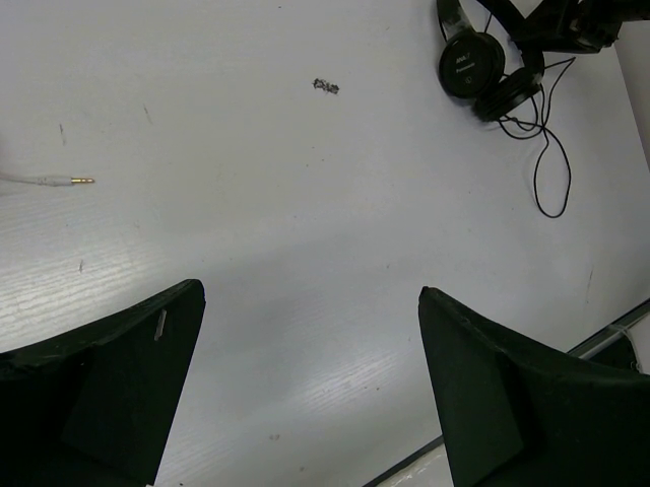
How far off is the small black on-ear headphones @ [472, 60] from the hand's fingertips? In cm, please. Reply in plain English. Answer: Straight-line range from the fingertips to the small black on-ear headphones @ [472, 60]: 39 centimeters.
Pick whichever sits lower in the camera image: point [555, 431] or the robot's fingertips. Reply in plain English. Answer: Point [555, 431] is lower in the camera image.
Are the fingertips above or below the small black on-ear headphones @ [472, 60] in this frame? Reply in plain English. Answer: In the frame, the fingertips are below the small black on-ear headphones @ [472, 60].
